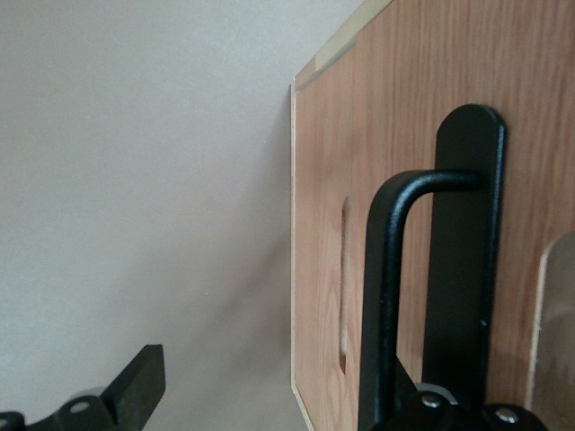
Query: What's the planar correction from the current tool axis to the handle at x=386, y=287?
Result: 41 millimetres right and 42 millimetres up
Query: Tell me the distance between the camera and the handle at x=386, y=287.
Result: approx. 104 millimetres
